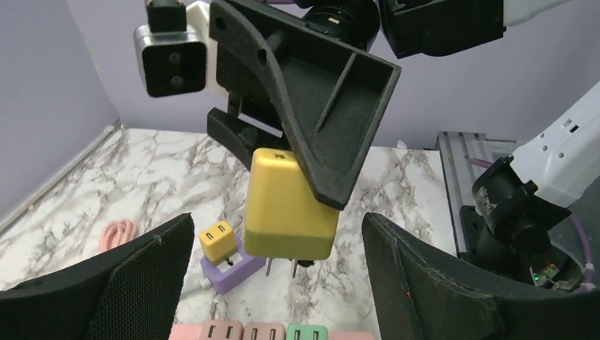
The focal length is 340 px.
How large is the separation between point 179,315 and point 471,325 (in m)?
0.432

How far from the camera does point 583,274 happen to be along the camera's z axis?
44.0cm

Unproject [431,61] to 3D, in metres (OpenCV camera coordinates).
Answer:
(0.234, -0.193, 0.612)

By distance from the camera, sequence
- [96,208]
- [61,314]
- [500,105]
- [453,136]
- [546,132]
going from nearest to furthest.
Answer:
[61,314]
[546,132]
[96,208]
[500,105]
[453,136]

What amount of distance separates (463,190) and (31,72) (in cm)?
79.2

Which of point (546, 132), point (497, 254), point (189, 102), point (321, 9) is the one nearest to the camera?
point (321, 9)

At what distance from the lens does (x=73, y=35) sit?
0.691 m

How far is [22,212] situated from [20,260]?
0.125 meters

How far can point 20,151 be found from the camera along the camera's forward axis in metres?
0.601

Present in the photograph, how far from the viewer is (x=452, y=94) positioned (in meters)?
0.643

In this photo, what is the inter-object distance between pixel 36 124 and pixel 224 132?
0.603m

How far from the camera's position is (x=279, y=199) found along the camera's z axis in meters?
0.141

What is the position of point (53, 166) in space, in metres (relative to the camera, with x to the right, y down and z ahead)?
(-0.493, -0.006, 0.669)

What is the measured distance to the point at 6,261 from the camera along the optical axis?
499 millimetres

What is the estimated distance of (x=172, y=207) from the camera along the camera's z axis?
1.882 ft

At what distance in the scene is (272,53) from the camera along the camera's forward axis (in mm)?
161

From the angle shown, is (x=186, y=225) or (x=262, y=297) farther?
(x=262, y=297)

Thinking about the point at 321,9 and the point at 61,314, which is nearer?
the point at 61,314

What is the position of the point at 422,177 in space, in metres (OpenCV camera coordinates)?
(0.217, 0.013, 0.608)

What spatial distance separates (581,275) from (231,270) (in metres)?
0.452

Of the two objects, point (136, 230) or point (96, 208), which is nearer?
point (136, 230)

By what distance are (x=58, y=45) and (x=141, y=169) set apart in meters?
0.290

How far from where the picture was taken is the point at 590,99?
0.324 metres
